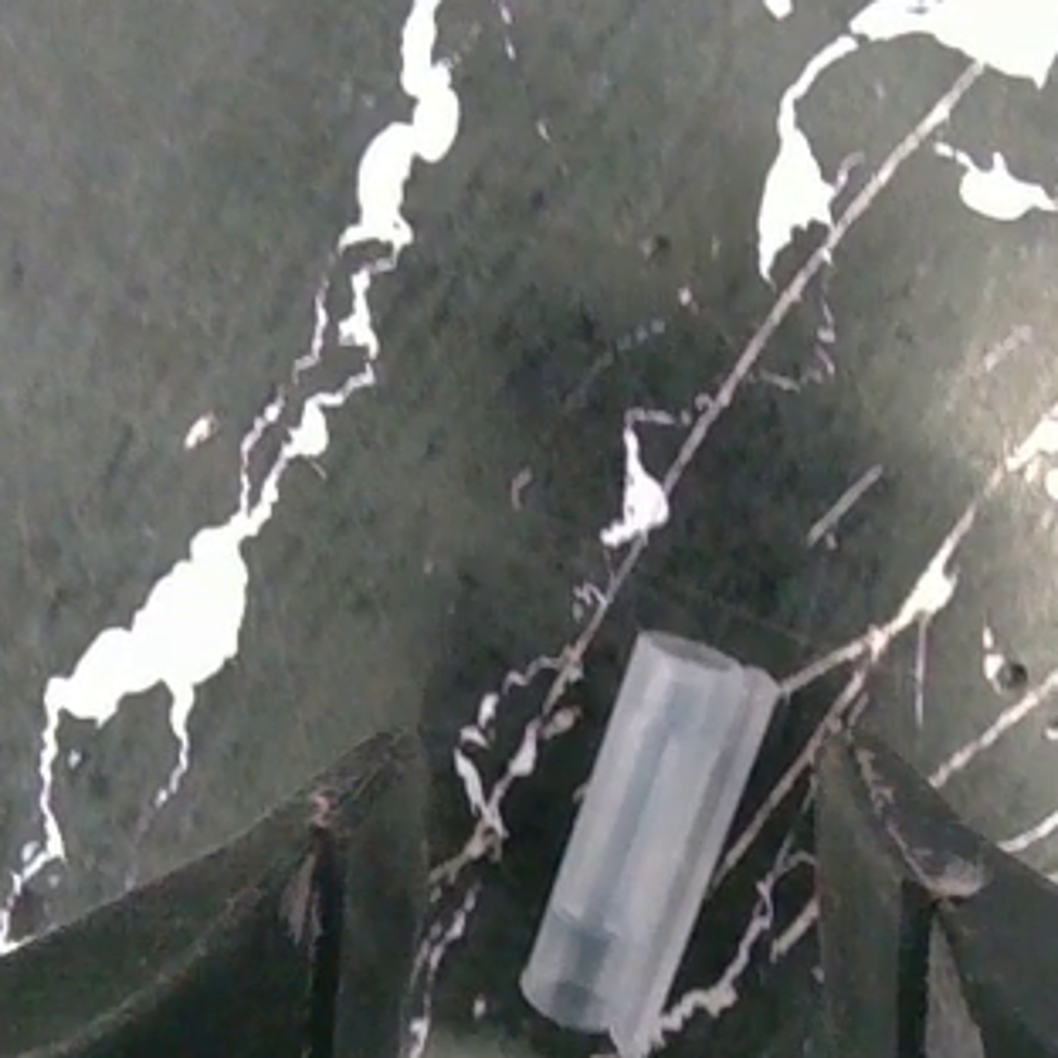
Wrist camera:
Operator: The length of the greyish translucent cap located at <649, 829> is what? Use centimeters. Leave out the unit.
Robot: 4.2
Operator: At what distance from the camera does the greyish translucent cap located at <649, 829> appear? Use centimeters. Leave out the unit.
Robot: 14.7
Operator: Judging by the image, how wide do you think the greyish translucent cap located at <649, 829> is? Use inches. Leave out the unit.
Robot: 0.6
